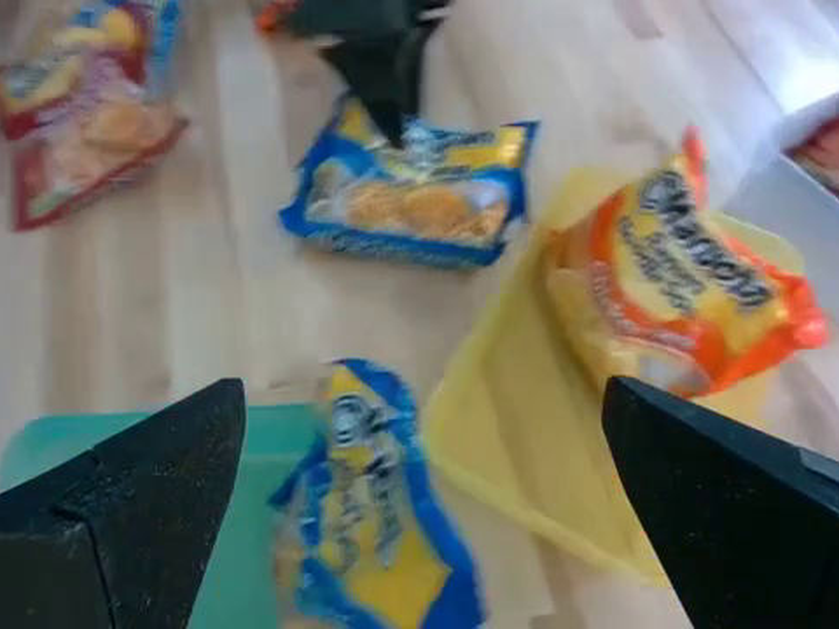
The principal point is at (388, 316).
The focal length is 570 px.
Input: Tell me where the blue packet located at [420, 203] is, measured from the fingertips: x, y, z in m, camera axes x forward, y right, z up.
Output: (0.212, 0.010, 0.080)
